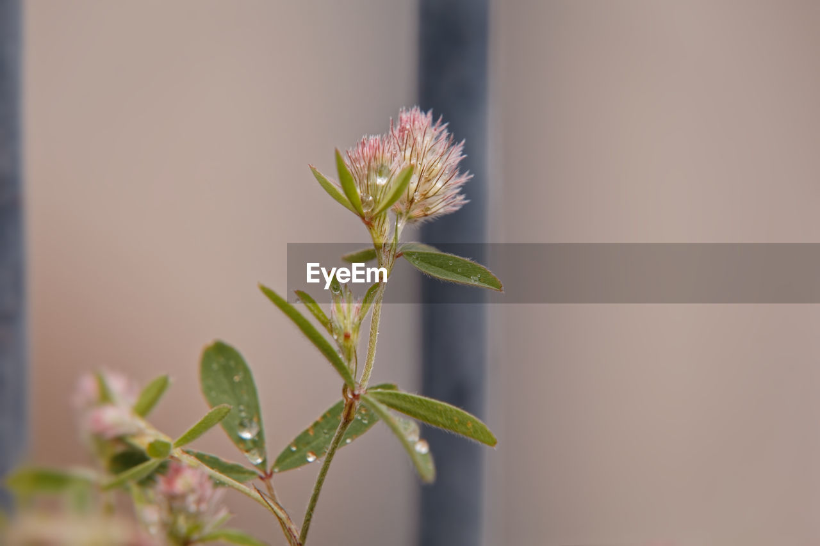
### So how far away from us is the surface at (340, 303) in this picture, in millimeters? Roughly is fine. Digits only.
71

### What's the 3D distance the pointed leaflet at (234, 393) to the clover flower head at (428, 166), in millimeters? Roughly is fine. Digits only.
35

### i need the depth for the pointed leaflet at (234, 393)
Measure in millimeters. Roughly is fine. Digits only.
85

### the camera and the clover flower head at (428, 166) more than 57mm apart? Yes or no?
yes

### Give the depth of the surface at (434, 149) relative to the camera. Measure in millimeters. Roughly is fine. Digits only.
75

